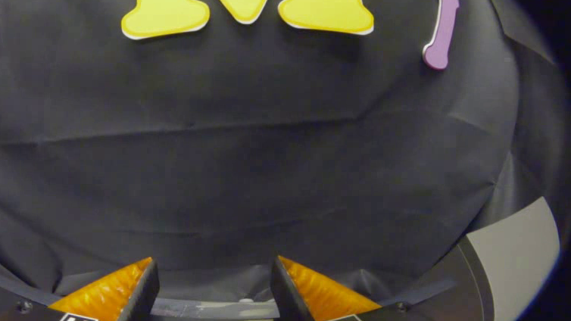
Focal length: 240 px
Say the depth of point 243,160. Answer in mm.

418 millimetres.

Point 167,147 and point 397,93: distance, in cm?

44.0 centimetres.

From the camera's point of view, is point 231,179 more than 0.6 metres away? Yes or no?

No.

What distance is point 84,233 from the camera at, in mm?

424 millimetres.

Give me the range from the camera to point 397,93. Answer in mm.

427 millimetres.

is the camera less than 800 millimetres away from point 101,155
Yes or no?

Yes.

